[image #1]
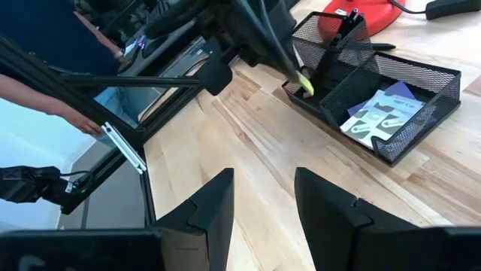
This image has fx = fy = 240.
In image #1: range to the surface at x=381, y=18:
39.7 cm
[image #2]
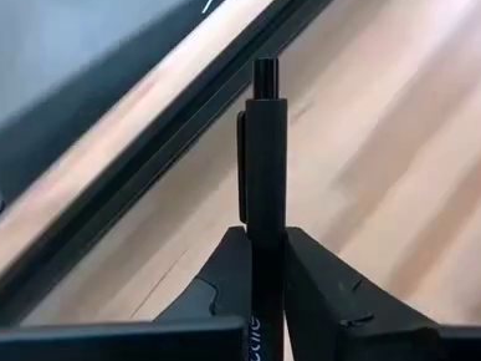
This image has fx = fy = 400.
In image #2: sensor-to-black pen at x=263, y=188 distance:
9.6 cm
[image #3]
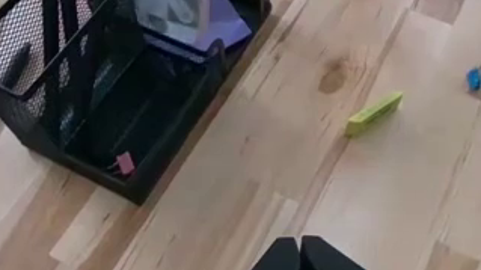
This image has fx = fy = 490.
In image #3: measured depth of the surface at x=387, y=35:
41.4 cm
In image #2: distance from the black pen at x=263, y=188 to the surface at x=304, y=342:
3.5 cm
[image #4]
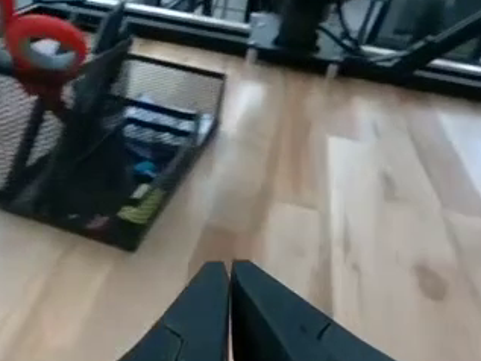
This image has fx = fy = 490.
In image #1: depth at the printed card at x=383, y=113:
30.4 cm
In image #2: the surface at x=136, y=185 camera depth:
19.4 cm
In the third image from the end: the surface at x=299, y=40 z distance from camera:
21.7 cm
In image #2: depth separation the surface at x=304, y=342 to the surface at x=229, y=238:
2.1 cm
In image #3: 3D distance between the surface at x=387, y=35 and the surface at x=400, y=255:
19.1 cm
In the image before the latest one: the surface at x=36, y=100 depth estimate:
28.9 cm
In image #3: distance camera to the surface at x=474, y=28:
41.6 cm
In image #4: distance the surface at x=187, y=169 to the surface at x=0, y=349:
20.7 cm
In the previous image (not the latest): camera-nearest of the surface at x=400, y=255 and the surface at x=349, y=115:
The surface at x=400, y=255
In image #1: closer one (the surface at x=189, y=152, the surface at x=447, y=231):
The surface at x=447, y=231
